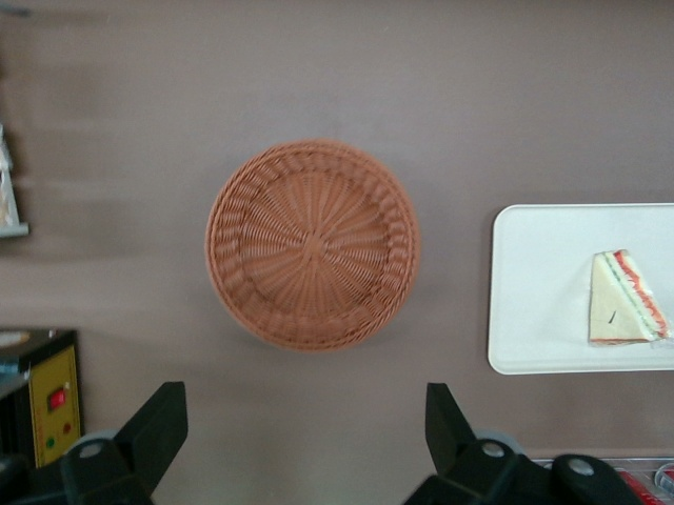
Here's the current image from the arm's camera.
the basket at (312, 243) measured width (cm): 29.2
